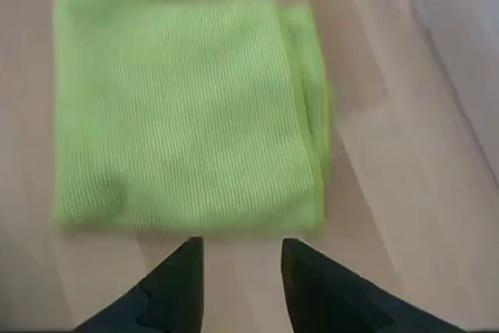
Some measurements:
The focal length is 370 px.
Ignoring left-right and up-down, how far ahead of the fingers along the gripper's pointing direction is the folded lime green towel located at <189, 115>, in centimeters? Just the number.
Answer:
12.2
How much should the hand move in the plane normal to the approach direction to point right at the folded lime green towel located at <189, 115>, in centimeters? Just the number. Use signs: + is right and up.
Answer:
(-2.7, 2.3)
